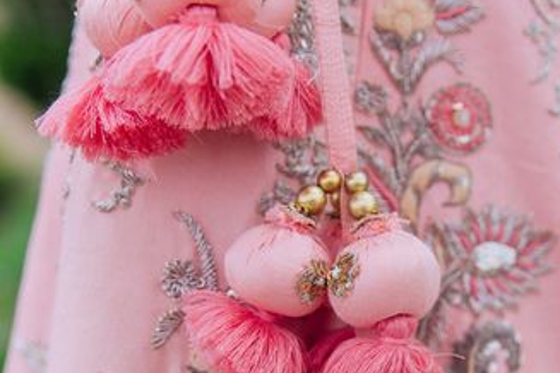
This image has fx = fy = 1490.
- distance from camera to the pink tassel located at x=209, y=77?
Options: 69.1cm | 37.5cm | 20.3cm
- 37.5cm
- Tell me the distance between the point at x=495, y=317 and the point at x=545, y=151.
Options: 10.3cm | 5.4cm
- 5.4cm
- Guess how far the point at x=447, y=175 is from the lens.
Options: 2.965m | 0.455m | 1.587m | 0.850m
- 0.455m
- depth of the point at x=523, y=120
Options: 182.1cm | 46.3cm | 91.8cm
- 46.3cm
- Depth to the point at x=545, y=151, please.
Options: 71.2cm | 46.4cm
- 46.4cm
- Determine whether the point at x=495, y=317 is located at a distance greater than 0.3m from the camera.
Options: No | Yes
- Yes
